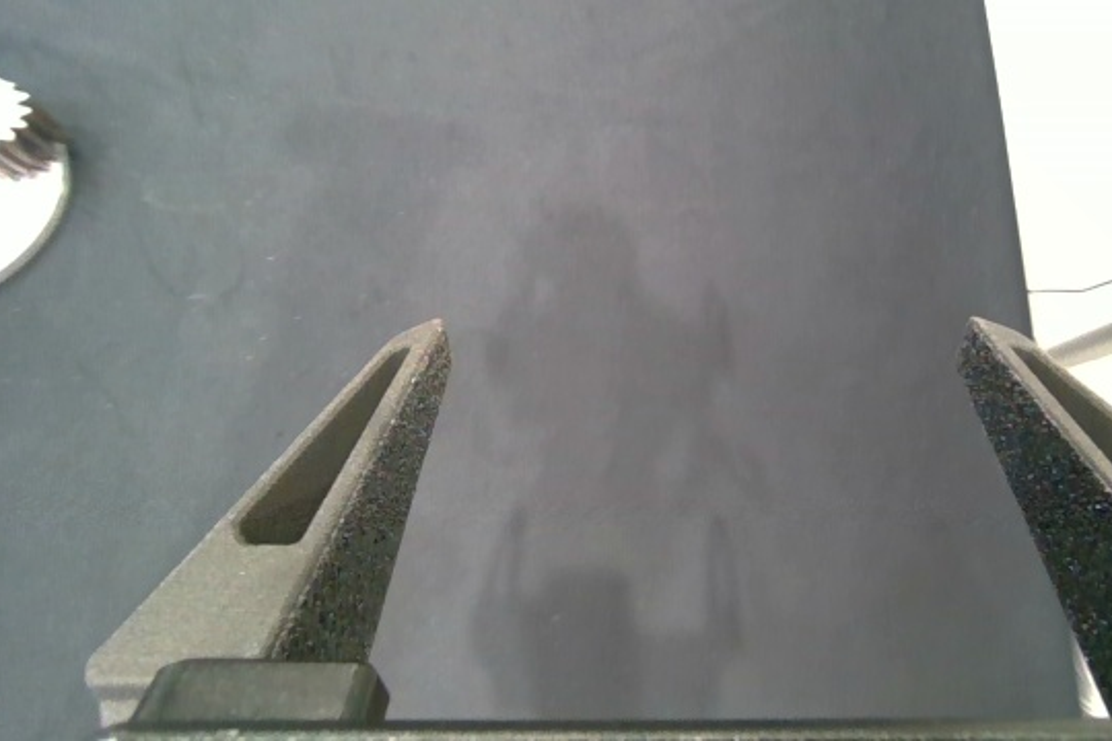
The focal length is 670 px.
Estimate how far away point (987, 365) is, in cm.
11.6
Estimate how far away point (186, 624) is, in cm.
6.7
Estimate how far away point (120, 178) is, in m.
0.356
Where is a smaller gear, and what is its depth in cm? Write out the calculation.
Pixel: (19, 134)
Edges: (19, 91), (19, 178)
Apparent size = 178 - 91 = 87 px
Actual size ≈ 4.2 cm
Depth = focal length · actual size / apparent size = 670 · 4.2 / 87 = 32.3 cm
